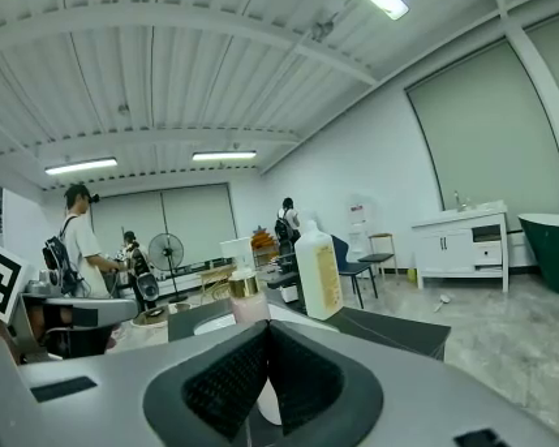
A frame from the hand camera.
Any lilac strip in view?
nope
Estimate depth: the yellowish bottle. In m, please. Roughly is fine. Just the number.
0.5
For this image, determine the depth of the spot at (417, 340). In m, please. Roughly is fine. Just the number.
0.3
